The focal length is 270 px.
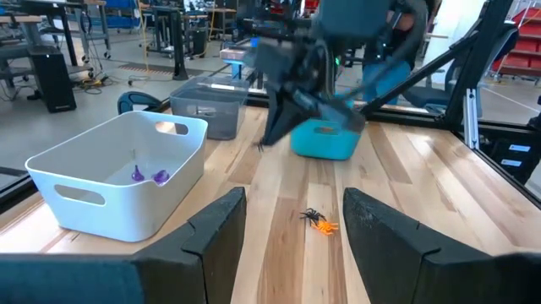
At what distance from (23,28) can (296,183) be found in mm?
4223

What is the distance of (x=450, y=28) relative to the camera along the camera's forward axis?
340.9 centimetres

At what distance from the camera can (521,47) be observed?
12.461 feet

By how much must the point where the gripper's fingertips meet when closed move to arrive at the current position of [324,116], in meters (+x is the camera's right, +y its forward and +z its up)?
(0.048, 0.196, 0.062)

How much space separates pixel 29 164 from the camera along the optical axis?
281mm

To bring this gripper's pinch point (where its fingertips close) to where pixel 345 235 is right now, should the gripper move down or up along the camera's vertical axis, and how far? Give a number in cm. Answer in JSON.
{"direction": "down", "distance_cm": 8.3}

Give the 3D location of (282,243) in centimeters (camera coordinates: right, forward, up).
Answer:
(1.2, 32.4, -10.6)

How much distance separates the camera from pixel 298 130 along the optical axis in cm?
49.5

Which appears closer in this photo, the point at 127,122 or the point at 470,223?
the point at 470,223

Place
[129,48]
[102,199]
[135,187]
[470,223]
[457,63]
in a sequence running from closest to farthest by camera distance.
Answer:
[135,187], [102,199], [470,223], [457,63], [129,48]

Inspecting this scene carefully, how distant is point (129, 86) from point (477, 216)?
4.35m

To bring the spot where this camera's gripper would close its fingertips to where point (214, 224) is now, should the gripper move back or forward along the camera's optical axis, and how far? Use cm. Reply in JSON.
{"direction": "back", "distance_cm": 3.7}

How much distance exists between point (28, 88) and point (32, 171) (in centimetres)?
420.2

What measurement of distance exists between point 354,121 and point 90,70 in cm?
469.7

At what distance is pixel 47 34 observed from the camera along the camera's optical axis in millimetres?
3716

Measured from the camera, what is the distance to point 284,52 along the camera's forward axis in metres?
0.28

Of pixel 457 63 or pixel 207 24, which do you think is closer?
pixel 457 63

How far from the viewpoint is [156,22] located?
456.4 centimetres

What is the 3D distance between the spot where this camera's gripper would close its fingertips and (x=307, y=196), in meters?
0.31

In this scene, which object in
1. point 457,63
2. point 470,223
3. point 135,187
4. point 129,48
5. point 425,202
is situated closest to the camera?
point 135,187

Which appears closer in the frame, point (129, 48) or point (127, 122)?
point (127, 122)

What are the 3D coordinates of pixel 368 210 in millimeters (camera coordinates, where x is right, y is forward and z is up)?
(29, 84, -17)

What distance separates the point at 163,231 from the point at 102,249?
0.209 feet

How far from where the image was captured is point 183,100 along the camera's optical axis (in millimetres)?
516

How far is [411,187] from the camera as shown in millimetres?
455

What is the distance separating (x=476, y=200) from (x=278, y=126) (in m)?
0.34

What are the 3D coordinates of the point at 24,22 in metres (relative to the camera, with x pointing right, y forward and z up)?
(-2.808, 3.083, 1.500)
